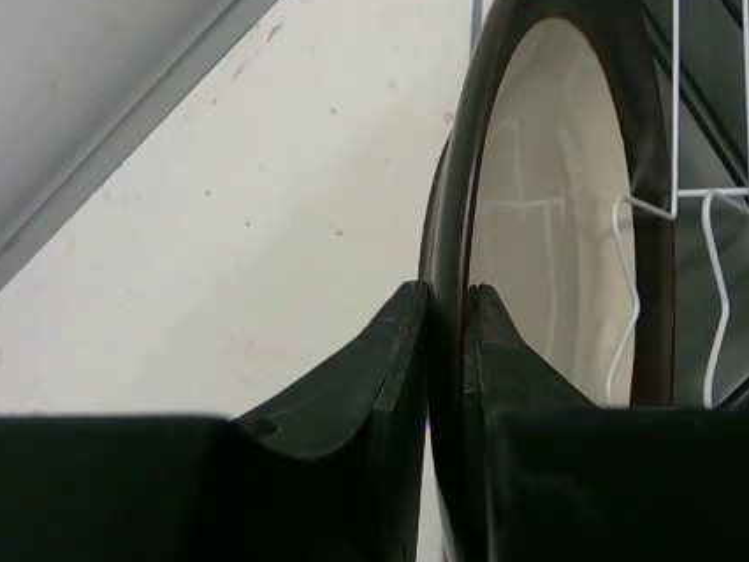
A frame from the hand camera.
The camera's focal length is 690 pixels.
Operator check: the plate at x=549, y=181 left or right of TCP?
right

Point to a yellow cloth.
I can't tell, because I don't see any yellow cloth.

